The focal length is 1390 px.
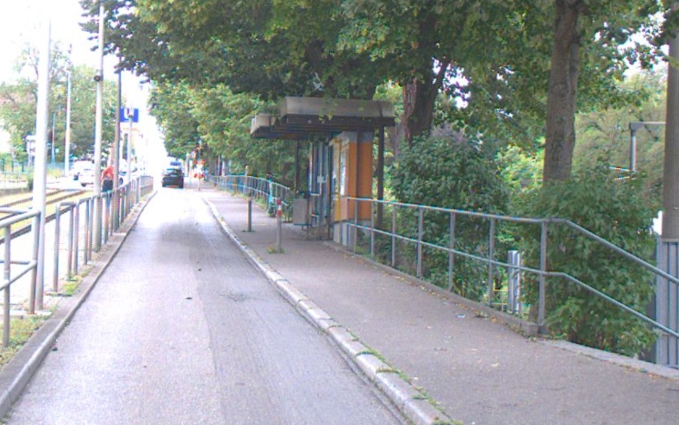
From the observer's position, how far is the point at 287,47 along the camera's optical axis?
28195 mm

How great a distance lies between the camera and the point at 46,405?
8460 mm

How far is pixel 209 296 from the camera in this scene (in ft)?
53.5

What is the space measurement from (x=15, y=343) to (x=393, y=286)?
8119mm

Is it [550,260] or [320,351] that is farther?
[550,260]

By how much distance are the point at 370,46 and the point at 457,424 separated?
1421 centimetres

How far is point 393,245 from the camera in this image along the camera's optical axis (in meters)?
25.6

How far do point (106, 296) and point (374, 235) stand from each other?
10.8m

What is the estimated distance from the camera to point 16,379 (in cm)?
877

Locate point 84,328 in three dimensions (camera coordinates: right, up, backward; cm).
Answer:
(-226, -98, -1227)

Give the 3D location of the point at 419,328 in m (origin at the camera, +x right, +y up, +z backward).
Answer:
(0.70, -0.98, -12.63)

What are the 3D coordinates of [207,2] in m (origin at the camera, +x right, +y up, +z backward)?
(-2.15, 3.28, -22.56)

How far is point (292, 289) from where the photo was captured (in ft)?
56.6

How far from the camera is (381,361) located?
33.1 feet

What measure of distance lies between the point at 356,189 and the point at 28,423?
18.2 metres

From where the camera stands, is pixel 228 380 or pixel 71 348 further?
pixel 71 348

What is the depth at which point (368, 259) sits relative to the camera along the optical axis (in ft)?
76.4

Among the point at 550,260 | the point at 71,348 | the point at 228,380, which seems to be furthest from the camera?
the point at 550,260

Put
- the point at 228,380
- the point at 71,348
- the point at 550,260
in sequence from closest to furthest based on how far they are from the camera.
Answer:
the point at 228,380 < the point at 71,348 < the point at 550,260

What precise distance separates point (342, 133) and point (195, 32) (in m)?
5.70

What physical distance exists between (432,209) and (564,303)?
22.8 feet

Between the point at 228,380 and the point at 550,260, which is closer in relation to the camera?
the point at 228,380

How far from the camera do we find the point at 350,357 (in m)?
10.9
